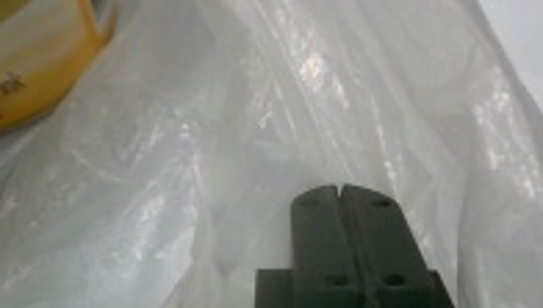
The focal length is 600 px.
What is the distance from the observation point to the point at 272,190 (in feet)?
0.328

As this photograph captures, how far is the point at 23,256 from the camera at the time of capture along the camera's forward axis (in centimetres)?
9.1

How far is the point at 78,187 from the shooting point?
0.322 feet

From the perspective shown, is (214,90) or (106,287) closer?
(106,287)

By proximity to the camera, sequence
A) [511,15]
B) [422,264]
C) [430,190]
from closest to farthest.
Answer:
1. [422,264]
2. [430,190]
3. [511,15]

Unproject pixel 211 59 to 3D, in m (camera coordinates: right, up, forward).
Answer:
(-0.011, 0.018, 0.119)

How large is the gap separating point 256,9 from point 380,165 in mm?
45

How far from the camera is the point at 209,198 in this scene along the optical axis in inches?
3.90

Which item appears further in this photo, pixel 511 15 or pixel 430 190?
pixel 511 15

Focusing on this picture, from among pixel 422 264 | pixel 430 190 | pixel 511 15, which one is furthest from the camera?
pixel 511 15

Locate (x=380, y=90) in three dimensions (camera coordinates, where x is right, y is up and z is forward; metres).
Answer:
(0.021, 0.012, 0.116)

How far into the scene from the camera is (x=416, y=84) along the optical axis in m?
0.118

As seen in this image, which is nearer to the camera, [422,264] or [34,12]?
[422,264]

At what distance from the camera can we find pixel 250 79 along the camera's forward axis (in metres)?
0.115

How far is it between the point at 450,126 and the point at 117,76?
6.2cm

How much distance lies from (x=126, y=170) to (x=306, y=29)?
4.8cm

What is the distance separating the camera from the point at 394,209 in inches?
3.68

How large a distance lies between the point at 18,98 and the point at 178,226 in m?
0.043

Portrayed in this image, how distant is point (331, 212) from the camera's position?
0.093 metres

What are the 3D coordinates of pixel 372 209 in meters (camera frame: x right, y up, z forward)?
(0.016, -0.009, 0.093)

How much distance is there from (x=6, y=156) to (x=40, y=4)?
0.088 ft

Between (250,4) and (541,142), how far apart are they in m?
0.064

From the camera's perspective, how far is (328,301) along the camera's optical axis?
75 mm
